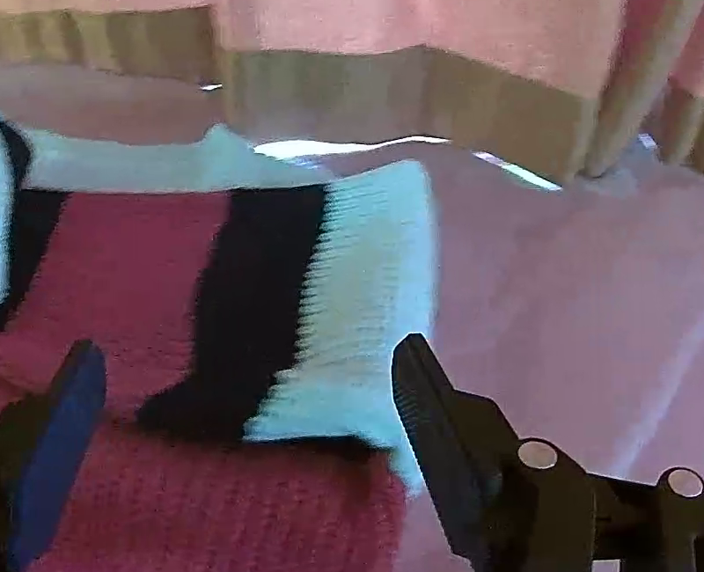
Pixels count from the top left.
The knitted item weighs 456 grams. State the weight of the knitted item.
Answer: 456 grams
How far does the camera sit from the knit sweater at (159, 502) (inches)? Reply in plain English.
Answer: It's 6.8 in away.
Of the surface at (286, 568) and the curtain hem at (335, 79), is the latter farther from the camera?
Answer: Yep.
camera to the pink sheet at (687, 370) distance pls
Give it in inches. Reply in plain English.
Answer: I'd estimate 10.0 in.
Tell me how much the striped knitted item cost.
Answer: The photo can't show what it cost.
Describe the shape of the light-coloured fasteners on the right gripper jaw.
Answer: Round
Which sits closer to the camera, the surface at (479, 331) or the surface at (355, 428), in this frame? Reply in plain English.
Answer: The surface at (355, 428) is nearer.
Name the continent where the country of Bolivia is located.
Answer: South America
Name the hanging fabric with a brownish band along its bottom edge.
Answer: A curtain
